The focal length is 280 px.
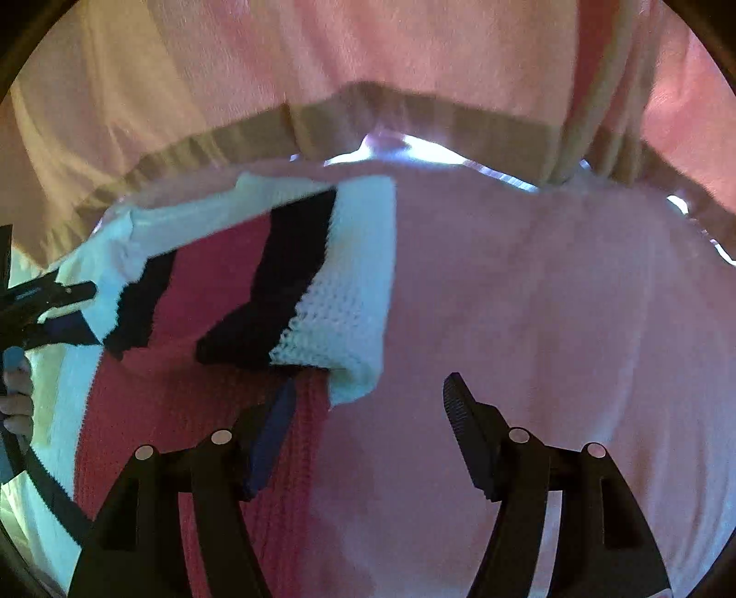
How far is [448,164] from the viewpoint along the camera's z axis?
286 millimetres

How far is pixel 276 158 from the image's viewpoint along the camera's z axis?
29.3 cm

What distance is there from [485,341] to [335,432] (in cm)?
11.7

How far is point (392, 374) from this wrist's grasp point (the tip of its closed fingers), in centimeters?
5.6

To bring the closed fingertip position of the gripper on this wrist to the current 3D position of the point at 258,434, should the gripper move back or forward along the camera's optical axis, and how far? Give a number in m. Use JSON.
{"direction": "back", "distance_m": 0.051}

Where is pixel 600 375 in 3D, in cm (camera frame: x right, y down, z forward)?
(17.7, 4.8, 15.7)

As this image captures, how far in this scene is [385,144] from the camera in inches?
10.43

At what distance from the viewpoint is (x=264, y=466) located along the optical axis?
78 mm

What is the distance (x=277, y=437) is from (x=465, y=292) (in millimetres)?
167

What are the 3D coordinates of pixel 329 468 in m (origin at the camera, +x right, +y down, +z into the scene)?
(-0.022, 0.097, 0.157)

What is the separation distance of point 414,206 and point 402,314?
0.119m

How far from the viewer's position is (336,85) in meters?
0.200

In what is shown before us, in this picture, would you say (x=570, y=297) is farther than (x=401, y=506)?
Yes

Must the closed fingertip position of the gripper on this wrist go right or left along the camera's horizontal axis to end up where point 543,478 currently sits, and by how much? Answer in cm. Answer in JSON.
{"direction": "right", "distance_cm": 4.6}

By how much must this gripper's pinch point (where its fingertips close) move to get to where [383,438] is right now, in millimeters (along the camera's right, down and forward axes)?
(10, 41, 33)

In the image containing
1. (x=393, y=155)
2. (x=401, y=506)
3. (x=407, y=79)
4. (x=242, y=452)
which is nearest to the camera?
(x=242, y=452)

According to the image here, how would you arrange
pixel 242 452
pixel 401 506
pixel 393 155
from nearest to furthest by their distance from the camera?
pixel 242 452, pixel 401 506, pixel 393 155

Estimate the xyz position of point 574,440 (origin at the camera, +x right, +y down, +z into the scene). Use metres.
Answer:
(0.140, 0.087, 0.139)

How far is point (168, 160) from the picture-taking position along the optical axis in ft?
0.859

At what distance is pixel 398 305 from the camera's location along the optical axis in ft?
0.681

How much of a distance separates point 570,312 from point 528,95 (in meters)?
0.177

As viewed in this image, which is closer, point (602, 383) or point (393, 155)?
point (602, 383)

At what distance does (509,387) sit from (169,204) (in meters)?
0.461

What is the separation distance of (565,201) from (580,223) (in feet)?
0.115

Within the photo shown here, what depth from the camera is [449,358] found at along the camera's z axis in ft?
0.600

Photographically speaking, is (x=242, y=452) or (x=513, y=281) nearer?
(x=242, y=452)

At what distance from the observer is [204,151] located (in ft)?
0.861
